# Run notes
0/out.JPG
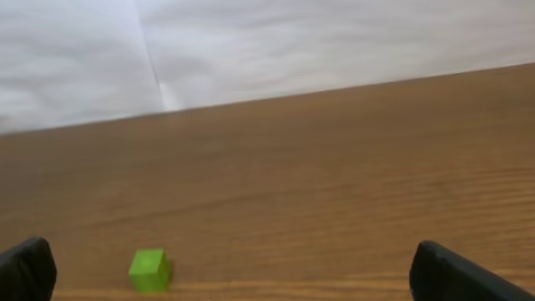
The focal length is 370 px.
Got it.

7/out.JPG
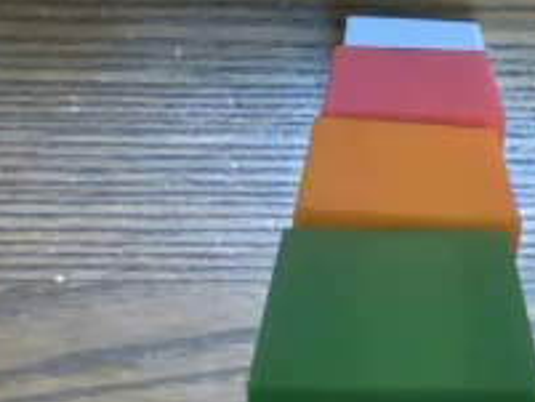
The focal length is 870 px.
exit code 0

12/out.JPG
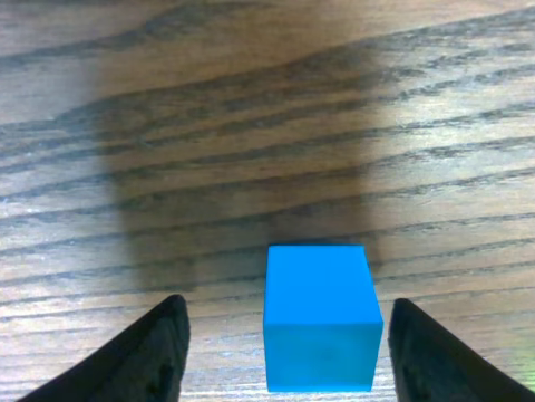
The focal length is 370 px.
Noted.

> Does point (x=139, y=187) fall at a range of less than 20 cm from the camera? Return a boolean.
true
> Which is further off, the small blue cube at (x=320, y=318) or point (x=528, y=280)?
point (x=528, y=280)
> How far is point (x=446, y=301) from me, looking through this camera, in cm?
10.4
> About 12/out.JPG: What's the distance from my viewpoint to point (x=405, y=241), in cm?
9.4
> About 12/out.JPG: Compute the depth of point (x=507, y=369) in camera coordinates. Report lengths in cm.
12.0
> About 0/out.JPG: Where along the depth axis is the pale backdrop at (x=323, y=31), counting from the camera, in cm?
58.9
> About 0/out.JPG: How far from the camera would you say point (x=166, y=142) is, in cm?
56.0
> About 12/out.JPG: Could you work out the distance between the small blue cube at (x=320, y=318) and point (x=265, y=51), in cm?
5.5
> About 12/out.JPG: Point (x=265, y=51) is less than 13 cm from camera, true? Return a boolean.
true
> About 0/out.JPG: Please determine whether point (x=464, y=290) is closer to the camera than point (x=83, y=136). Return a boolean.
true
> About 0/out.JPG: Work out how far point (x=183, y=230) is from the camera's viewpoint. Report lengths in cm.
38.5
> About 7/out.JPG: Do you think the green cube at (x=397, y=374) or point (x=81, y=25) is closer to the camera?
green cube at (x=397, y=374)
